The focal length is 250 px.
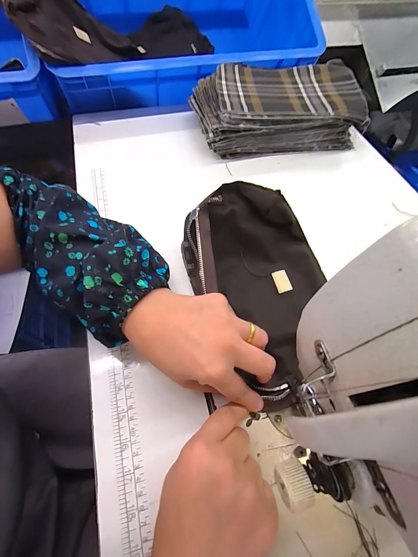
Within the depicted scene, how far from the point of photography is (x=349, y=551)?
192 mm

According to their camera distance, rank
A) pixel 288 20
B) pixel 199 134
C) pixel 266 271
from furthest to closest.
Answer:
pixel 288 20 > pixel 199 134 > pixel 266 271

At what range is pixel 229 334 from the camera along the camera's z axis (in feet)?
0.664

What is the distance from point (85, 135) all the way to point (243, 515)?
0.579 m

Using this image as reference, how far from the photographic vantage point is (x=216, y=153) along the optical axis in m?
0.456

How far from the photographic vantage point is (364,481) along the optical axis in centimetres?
11.0

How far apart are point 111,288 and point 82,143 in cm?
36.9

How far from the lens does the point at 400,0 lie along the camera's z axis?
87.8cm

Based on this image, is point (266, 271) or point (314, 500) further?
point (266, 271)

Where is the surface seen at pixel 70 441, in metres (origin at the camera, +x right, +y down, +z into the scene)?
(-0.192, 0.228, 0.330)

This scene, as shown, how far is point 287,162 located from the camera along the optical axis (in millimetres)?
472

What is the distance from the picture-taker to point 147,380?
0.255 metres

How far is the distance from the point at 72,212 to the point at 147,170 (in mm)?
298

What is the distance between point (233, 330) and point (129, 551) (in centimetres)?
19.3

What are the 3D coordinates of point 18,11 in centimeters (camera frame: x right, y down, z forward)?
(-28.7, -39.9, 40.2)

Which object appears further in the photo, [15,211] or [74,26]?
[74,26]

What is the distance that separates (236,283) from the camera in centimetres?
32.8

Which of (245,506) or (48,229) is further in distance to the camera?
(48,229)

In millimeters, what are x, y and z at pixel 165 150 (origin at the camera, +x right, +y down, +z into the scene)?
(-85, -245, 506)

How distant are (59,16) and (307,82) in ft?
1.481

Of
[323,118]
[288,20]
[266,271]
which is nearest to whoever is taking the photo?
[266,271]

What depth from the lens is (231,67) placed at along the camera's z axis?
1.612 ft

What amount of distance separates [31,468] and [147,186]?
1.692ft
